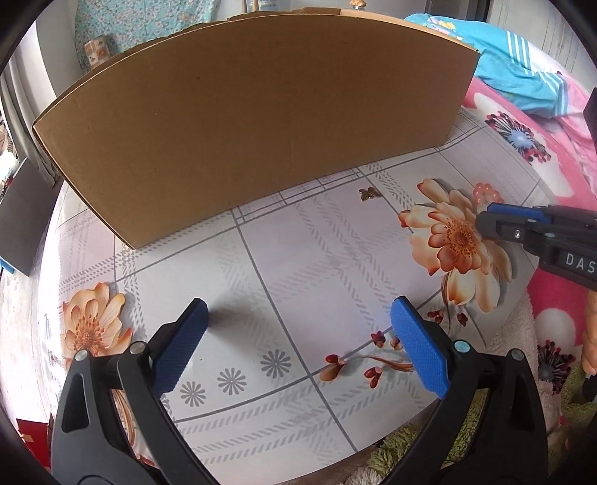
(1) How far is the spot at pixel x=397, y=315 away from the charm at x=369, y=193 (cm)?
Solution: It comes to 8.8 cm.
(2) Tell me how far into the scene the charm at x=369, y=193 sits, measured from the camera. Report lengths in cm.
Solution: Close to 15.5 cm.
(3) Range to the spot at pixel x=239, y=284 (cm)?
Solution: 12.3 cm from the camera.
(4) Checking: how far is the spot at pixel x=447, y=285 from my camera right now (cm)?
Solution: Approximately 11.9 cm.
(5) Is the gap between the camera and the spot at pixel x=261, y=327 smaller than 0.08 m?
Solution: No.
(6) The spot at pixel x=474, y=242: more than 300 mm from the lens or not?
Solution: No.
